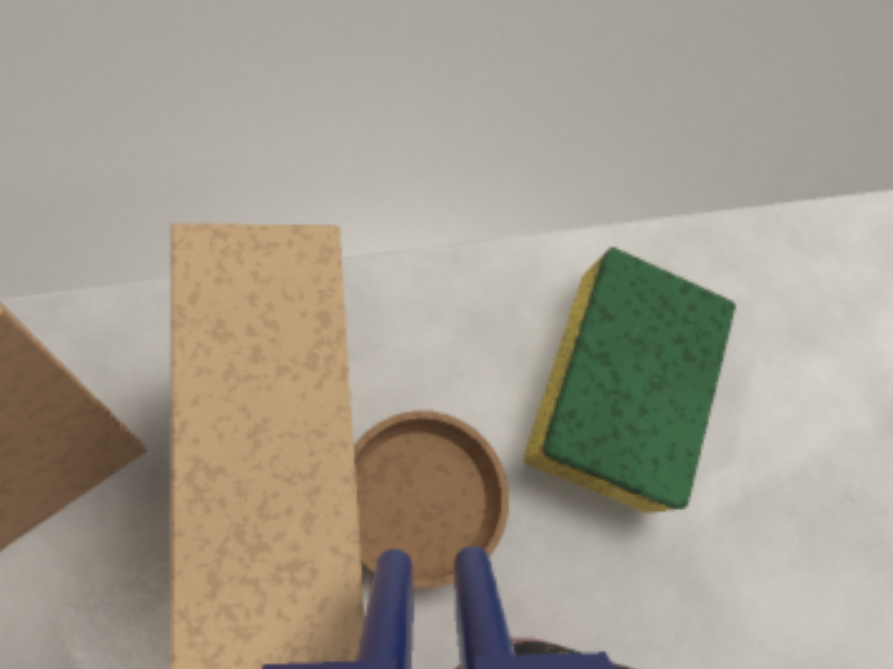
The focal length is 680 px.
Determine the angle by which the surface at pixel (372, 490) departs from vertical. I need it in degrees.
90
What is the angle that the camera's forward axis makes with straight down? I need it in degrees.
22
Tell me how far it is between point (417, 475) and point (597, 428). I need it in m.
0.068
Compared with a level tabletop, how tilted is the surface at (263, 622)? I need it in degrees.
0
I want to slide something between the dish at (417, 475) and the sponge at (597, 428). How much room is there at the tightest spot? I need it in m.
0.013
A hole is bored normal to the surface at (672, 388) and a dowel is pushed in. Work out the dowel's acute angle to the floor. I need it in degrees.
90
